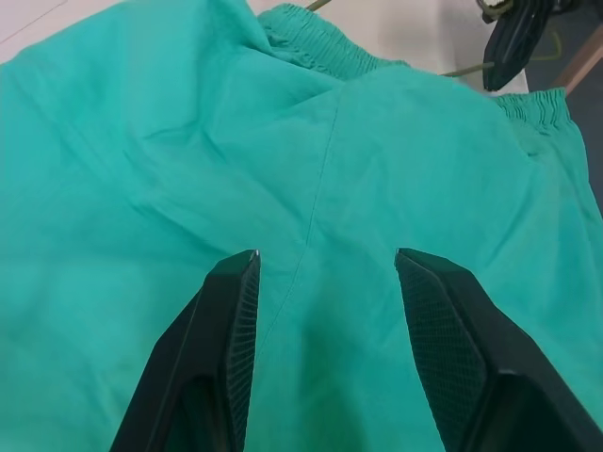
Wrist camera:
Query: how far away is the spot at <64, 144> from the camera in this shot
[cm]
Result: About 17.0 cm.
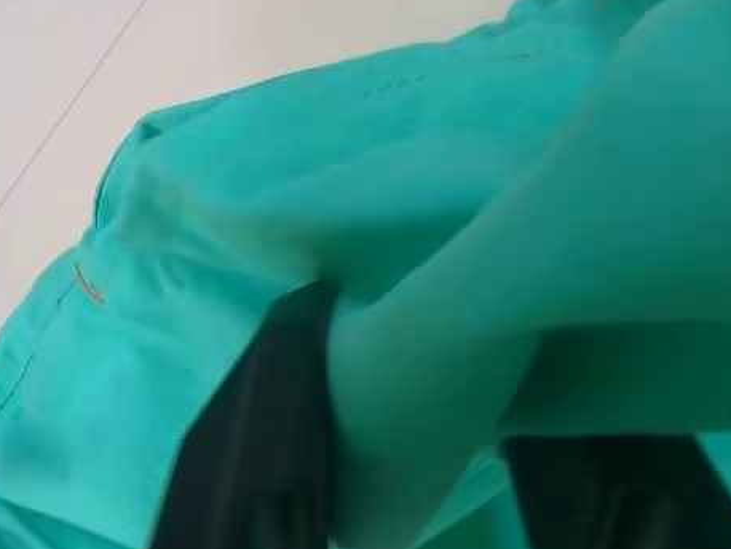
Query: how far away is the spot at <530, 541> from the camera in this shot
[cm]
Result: About 6.7 cm.
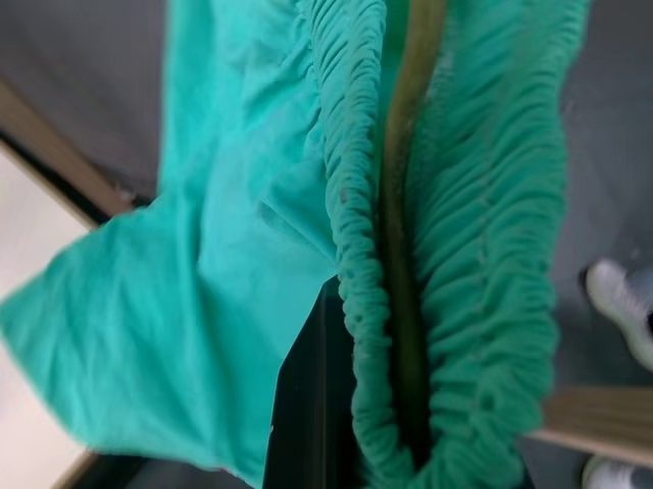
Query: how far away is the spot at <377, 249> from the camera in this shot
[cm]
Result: About 6.6 cm.
